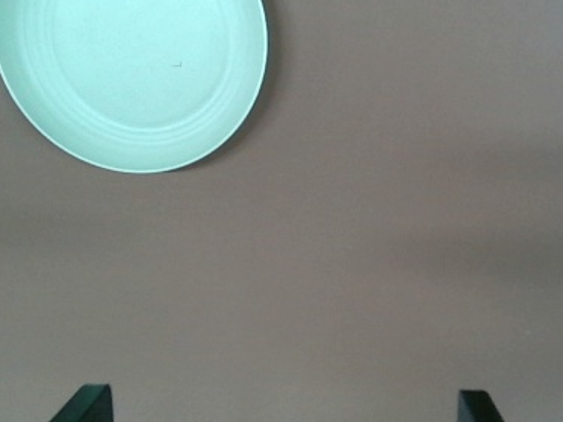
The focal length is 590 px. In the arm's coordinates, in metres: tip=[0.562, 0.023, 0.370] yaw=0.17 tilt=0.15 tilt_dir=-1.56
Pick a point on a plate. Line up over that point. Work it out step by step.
Plate: pixel (129, 26)
Spot straight below the gripper: (322, 148)
Offset right in the image: about -0.160 m
Offset up in the image: about 0.105 m
Image right, in the arm's axes = (cos(yaw), sin(yaw)) = (cos(0.17), sin(0.17)) = (0.986, 0.169)
Image up, in the arm's axes = (-sin(yaw), cos(yaw)) = (-0.169, 0.986)
Move = offset right * image right + offset up * image up = -0.160 * (0.986, 0.169) + 0.105 * (-0.169, 0.986) = (-0.176, 0.076) m
New position = tip + move = (0.562, 0.023) + (-0.176, 0.076) = (0.386, 0.099) m
Length of the move = sqrt((-0.176)^2 + 0.076^2) = 0.192 m
Lined up before the move (within 0.02 m)? 0.192 >= 0.02, so no
